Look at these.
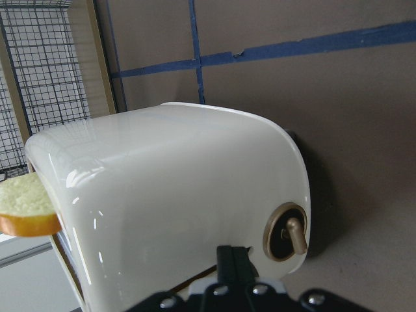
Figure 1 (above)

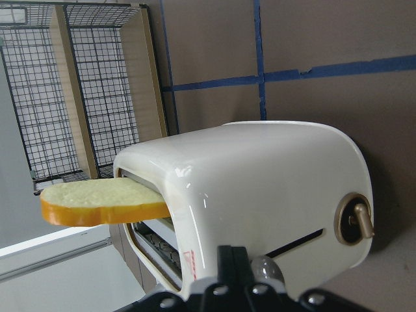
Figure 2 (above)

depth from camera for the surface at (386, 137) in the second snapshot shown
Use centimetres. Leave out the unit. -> 23.4
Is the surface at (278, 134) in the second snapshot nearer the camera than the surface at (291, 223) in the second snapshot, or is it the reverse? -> surface at (291, 223) in the second snapshot
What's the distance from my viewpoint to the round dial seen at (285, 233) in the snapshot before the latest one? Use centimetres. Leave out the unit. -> 19.5
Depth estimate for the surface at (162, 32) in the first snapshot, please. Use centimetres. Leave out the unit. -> 34.6
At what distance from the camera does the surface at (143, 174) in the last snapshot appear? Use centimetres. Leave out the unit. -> 24.0
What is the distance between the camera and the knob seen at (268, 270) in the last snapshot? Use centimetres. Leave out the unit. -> 16.8
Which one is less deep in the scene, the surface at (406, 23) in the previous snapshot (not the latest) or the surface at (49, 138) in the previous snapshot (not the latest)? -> surface at (406, 23) in the previous snapshot (not the latest)
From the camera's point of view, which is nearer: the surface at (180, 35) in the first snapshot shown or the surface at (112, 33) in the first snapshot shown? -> surface at (180, 35) in the first snapshot shown
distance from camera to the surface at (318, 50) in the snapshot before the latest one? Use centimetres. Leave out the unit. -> 19.1
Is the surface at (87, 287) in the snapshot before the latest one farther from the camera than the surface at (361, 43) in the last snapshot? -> no
